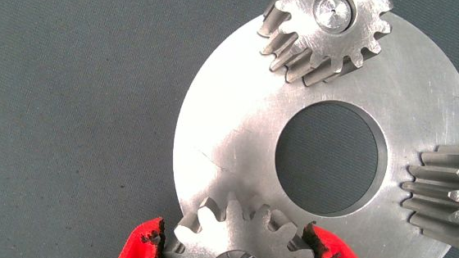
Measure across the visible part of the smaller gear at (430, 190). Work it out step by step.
Physical span ≈ 3.5 cm
Endpoints: (430, 152), (430, 236)
Apparent span = 236 - 152 = 84 px
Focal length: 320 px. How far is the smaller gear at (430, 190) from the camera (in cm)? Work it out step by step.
Depth = focal length * physical span / apparent span = 320 * 3.5 / 84 = 13.3 cm
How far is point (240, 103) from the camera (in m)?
0.135
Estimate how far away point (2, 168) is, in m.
0.137
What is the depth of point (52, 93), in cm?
13.8
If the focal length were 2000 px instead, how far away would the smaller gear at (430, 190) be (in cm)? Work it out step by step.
Depth = focal length * physical span / apparent span = 2000 * 3.5 / 84 = 83.3 cm
